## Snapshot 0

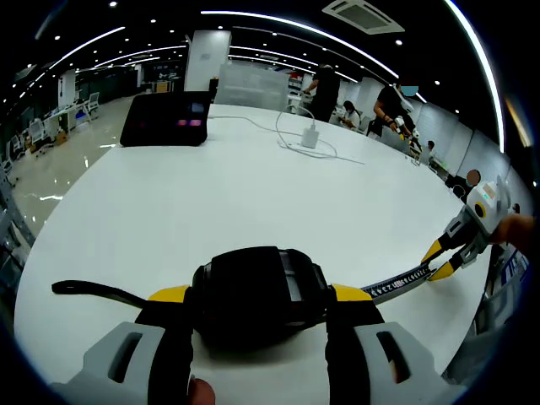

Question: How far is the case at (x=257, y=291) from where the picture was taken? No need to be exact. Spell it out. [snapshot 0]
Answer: eight centimetres

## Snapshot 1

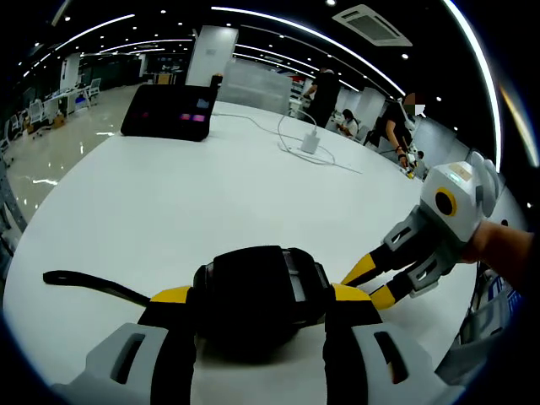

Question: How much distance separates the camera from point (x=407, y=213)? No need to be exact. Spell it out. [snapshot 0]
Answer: thirty-four centimetres

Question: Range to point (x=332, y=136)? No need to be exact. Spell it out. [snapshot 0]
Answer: seventy-five centimetres

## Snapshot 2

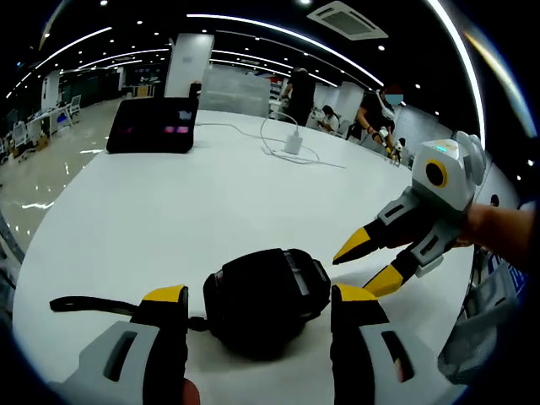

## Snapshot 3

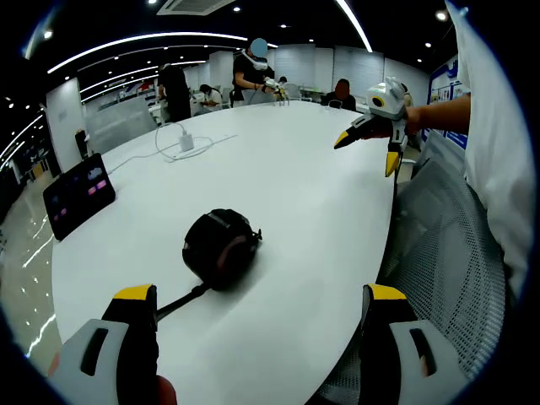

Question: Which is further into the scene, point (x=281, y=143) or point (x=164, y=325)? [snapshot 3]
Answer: point (x=281, y=143)

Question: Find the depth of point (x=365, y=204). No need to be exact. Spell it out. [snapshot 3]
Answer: thirty-four centimetres

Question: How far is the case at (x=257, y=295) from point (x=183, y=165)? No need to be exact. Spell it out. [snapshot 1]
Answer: twenty-eight centimetres

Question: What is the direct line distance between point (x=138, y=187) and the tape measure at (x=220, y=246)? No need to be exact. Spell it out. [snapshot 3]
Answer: thirty-eight centimetres

